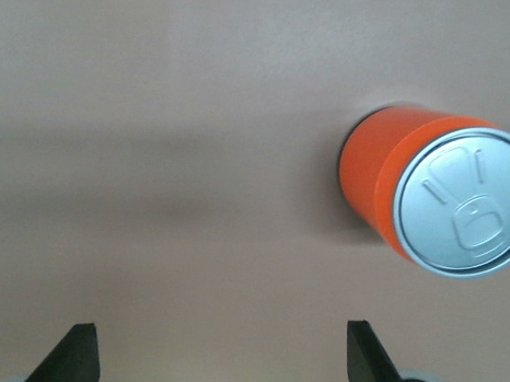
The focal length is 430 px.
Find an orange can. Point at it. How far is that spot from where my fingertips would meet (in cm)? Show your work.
Where the fingertips would meet: at (223, 327), depth: about 16.4 cm
Orange can: at (449, 187), depth: about 43.2 cm
Forward = object depth - fingertip depth = 43.2 - 16.4 = 26.8 cm
Right of the fingertips: about 21.3 cm
Down from the fingertips: about -4.5 cm
Straight-line distance = sqrt(forward^2 + right^2 + down^2) = sqrt(26.8^2 + 21.3^2 + (-4.5)^2) = 34.5 cm
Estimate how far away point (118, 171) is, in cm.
62.8
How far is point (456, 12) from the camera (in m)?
0.59
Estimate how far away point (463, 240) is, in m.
0.44
